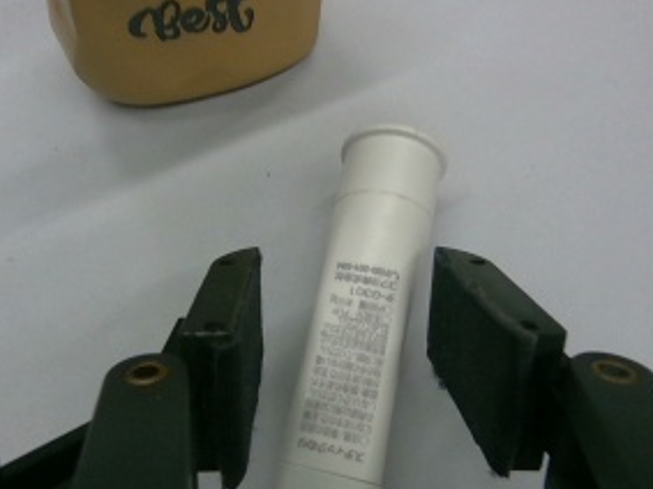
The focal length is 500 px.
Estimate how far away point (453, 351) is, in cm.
8.7
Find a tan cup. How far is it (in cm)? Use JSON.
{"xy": [169, 40], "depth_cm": 13.2}
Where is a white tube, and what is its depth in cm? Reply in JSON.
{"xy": [333, 464], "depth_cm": 9.0}
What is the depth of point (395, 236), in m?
0.11
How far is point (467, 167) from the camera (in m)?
0.14
